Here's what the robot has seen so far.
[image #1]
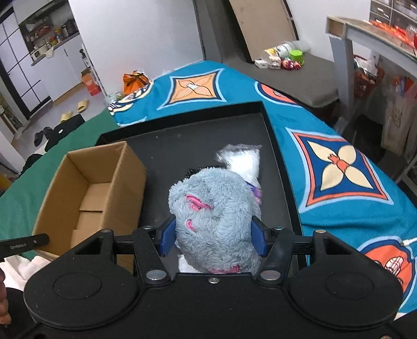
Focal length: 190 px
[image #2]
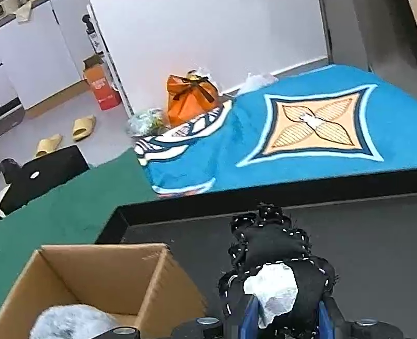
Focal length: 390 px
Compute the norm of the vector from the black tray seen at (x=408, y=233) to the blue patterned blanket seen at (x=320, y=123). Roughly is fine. 238 millimeters
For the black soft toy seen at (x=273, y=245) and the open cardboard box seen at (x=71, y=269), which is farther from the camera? the open cardboard box
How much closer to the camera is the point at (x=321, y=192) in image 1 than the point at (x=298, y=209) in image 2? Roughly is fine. 117 millimeters
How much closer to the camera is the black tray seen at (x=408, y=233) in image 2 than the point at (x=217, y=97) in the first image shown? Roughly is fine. 157 millimeters
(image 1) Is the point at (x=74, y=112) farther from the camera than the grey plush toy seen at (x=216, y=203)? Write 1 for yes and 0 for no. 1
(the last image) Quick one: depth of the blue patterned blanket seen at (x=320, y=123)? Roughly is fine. 522 millimeters
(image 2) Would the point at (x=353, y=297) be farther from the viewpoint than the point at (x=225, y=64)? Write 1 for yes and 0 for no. 0
